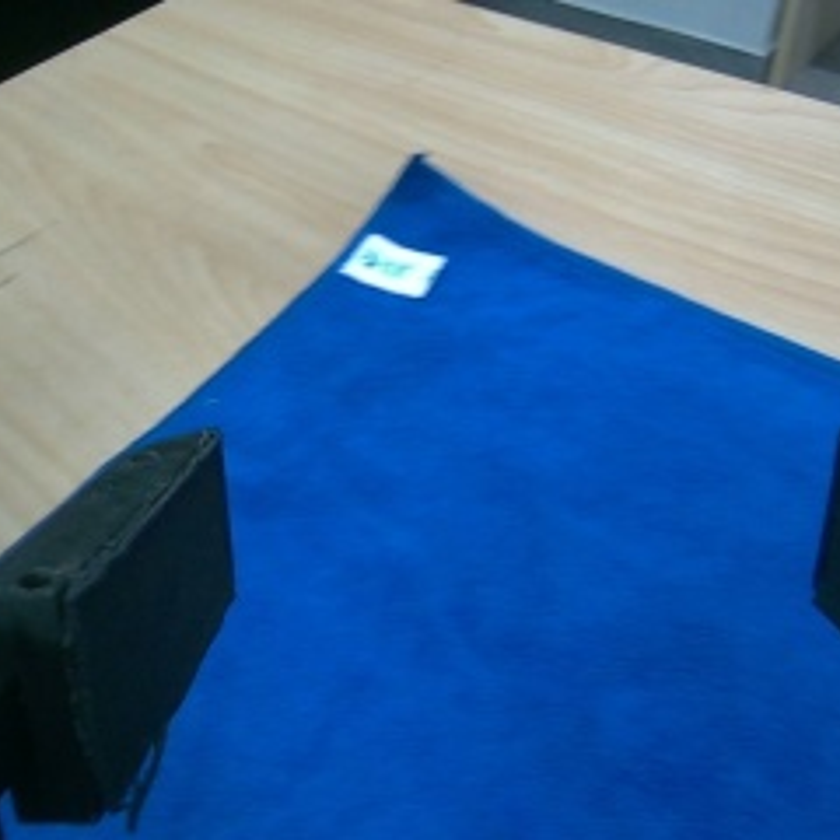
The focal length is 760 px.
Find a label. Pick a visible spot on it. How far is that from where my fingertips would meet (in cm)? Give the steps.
Where the fingertips would meet: pixel (520, 463), depth ≈ 11.2 cm
Label: pixel (397, 267), depth ≈ 29.6 cm
Forward = object depth − fingertip depth = 29.6 − 11.2 = 18.4 cm
Right of the fingertips ≈ -3.3 cm
Down from the fingertips ≈ -6.5 cm
Total distance = √(forward² + right² + down²) = √(18.4² + (-3.3)² + (-6.5)²) = 19.8 cm
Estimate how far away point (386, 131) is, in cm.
36.8
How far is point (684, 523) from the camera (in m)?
0.22
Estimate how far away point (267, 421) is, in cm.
25.9
